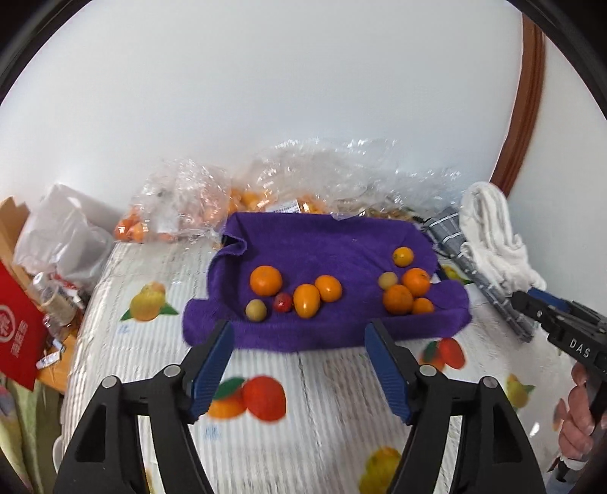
1. How far back from the lens is the spot at (482, 292)?
approximately 33.9 centimeters
2. Okay, the spot at (323, 257) versus the spot at (430, 436): which one's closer to the camera?
the spot at (430, 436)
3. Say the depth of the spot at (414, 78).
approximately 31.8 centimeters
